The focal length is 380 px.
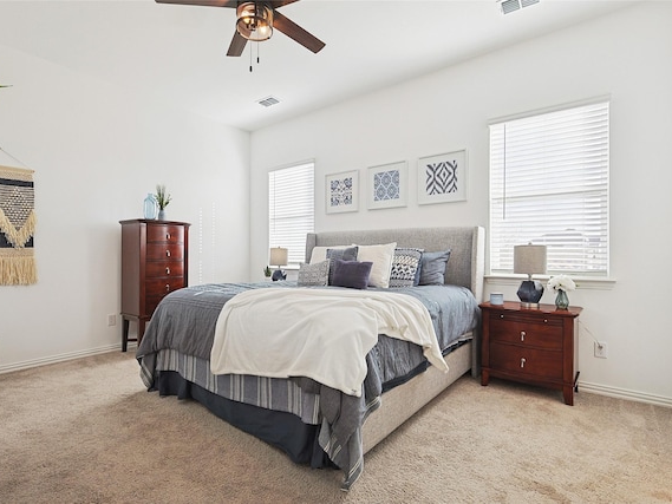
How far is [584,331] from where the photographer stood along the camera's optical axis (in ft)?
10.2

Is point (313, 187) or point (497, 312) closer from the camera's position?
point (497, 312)

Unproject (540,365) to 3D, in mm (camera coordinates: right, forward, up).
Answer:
(1517, 2897, -844)

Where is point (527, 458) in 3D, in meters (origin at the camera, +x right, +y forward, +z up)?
(1.00, 2.04, -1.08)

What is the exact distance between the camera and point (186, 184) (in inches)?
193

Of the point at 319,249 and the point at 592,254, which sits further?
the point at 319,249

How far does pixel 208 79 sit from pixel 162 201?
143cm

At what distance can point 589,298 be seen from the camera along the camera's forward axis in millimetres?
3097

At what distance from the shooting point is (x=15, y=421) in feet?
7.77

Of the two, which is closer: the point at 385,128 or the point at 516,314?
the point at 516,314

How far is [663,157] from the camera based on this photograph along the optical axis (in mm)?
2830

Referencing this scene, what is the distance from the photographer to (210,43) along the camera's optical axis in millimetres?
3370

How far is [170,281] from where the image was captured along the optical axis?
13.8 feet

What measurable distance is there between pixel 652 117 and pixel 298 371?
10.2 feet

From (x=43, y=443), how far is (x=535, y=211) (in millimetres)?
3871

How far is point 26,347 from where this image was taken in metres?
3.51

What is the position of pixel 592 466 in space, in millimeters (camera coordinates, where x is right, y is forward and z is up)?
(1295, 1979, -1088)

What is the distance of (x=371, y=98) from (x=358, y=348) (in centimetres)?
352

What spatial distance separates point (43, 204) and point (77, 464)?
2780 millimetres

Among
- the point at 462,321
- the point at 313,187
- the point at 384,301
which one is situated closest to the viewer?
the point at 384,301

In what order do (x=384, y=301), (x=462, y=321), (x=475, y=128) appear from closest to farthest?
1. (x=384, y=301)
2. (x=462, y=321)
3. (x=475, y=128)

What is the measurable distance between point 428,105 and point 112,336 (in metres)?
4.24

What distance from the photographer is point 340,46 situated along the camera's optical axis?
3.47m
